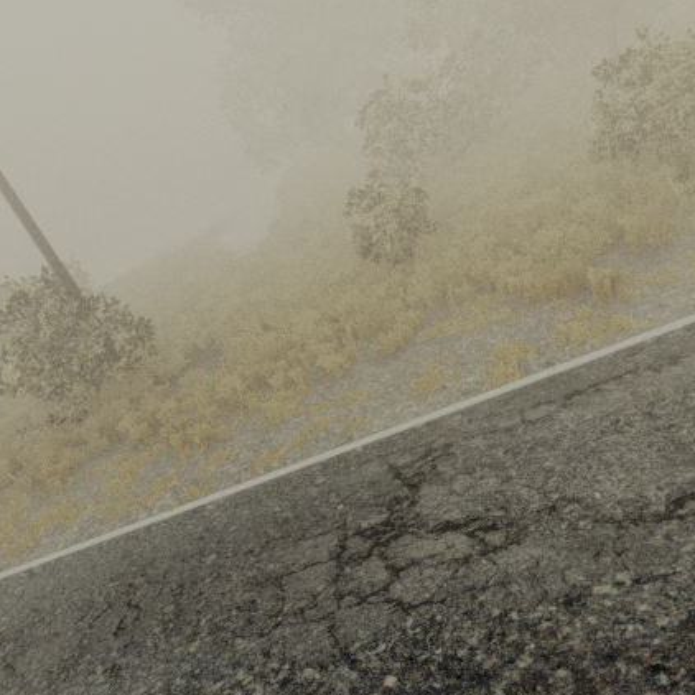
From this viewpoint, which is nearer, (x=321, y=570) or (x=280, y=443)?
(x=321, y=570)

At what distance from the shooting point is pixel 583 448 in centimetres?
528

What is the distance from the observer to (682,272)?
755 centimetres

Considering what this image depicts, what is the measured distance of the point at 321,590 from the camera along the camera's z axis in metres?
4.99

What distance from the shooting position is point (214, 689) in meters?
4.51

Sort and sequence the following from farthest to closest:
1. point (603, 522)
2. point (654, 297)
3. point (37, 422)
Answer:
point (37, 422)
point (654, 297)
point (603, 522)

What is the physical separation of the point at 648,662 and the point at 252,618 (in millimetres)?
3214

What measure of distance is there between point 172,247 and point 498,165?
24.1 meters

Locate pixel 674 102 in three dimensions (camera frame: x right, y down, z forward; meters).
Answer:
(5.96, -4.52, 10.20)

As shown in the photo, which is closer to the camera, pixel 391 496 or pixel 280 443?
pixel 391 496

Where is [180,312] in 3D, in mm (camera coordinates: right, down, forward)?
(-5489, -1154, 16685)

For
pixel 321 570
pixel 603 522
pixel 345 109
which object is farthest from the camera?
pixel 345 109

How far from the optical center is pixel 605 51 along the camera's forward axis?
817 inches

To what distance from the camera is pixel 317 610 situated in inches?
190

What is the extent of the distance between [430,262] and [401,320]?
5.71 feet

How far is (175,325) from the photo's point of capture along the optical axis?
49.5 ft

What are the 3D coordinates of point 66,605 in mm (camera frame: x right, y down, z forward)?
(-3499, 3194, 6308)

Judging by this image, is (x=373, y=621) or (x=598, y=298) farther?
(x=598, y=298)

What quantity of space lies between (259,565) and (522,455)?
2.97 meters

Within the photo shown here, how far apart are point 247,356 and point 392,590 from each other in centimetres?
669

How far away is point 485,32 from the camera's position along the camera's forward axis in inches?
728

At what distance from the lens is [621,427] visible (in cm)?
533
